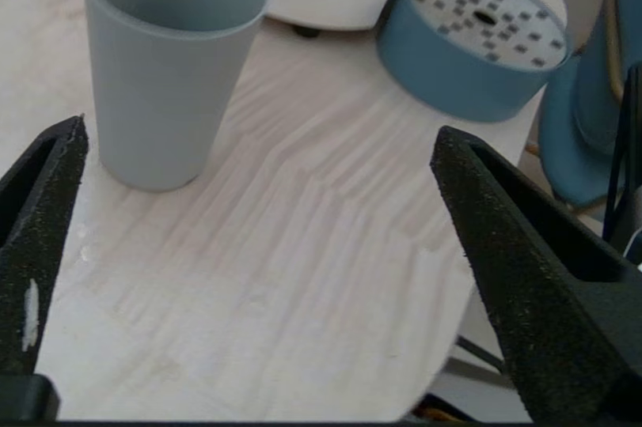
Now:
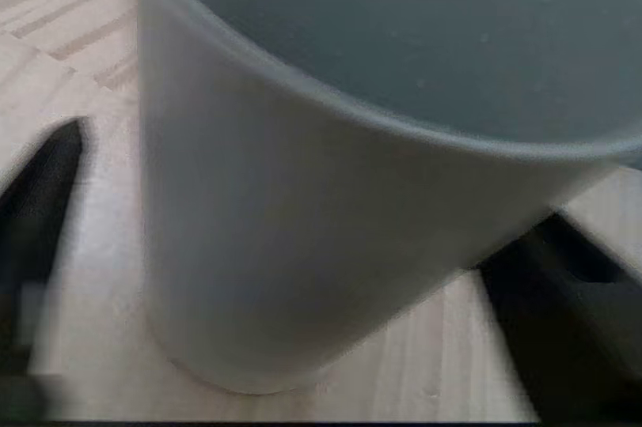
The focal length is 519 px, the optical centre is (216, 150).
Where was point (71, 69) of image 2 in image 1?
[75, 25]
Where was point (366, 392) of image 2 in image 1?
[201, 198]
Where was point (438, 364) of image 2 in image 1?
[252, 194]
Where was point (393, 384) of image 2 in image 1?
[219, 198]
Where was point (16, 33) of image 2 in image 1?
[48, 3]
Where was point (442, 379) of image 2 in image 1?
[250, 201]
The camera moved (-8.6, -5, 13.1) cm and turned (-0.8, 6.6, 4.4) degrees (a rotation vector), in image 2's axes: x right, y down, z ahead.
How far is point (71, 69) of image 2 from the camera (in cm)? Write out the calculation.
Same point in image 1: (75, 25)
Lens distortion: small
Without the rotation = (75, 25) rotated by (0.8, -6.6, -4.4) degrees = (-2, 26)
Shift in x = -2 - 71 = -73 px
Pixels from centre = -2 - 216 = -218 px
Depth = (focal length * move right - pixels from centre * move ahead) / shift = (519 * (-8.6) - (-218) * 13.1) / (-73) = (-4463.4 - (-2855.8)) / (-73) = -1607.6 / (-73) = 22.0 cm
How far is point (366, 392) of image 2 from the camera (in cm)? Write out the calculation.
Same point in image 1: (201, 198)
Lens distortion: small
Without the rotation = (201, 198) rotated by (0.8, -6.6, -4.4) degrees = (144, 194)
Shift in x = 144 - 366 = -222 px
Pixels from centre = 144 - 216 = -72 px
Depth = (focal length * move right - pixels from centre * move ahead) / shift = (519 * (-8.6) - (-72) * 13.1) / (-222) = (-4463.4 - (-943.2)) / (-222) = -3520.2 / (-222) = 15.9 cm
